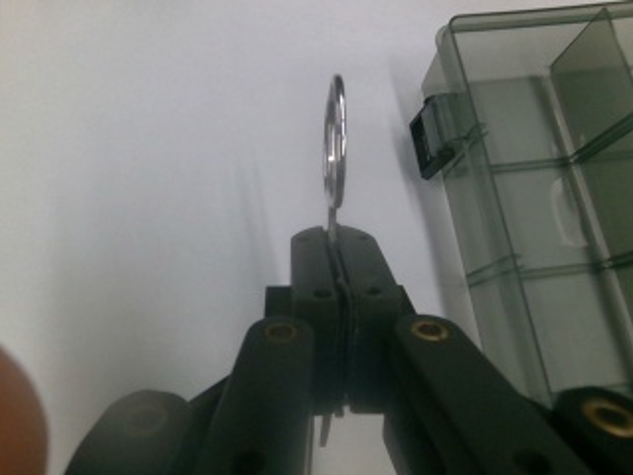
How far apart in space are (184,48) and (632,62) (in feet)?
0.706

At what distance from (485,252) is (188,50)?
162 millimetres

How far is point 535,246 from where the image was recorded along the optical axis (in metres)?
0.187

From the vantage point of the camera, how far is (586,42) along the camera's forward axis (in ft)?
0.604

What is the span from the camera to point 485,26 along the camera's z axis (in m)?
0.171

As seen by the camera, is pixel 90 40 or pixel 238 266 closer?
pixel 238 266

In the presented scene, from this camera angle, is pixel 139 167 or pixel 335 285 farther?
pixel 139 167

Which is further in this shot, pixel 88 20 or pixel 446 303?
pixel 88 20

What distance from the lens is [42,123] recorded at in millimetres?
190

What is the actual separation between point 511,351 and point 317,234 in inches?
3.25

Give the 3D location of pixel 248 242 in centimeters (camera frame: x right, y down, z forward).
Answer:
(-2.9, 0.2, 18.0)

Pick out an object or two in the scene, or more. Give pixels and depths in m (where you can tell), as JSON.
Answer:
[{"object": "thin metal key ring", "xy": [333, 139]}, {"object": "open compartment box", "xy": [586, 198], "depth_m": 0.193}]

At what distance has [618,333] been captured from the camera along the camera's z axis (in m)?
0.179

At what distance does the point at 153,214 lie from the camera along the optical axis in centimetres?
18.1

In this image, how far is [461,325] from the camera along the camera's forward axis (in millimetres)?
176

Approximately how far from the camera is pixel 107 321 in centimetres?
16.8

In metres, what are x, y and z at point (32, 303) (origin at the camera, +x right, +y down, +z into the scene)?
(-0.116, 0.027, 0.168)

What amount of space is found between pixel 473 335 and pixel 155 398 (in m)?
0.144
